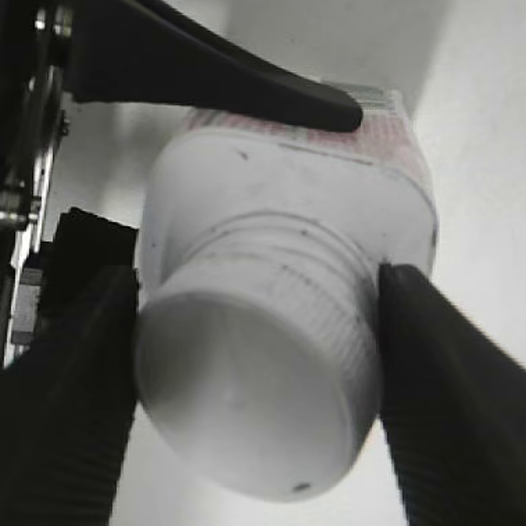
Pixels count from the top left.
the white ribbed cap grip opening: 3.7 cm.
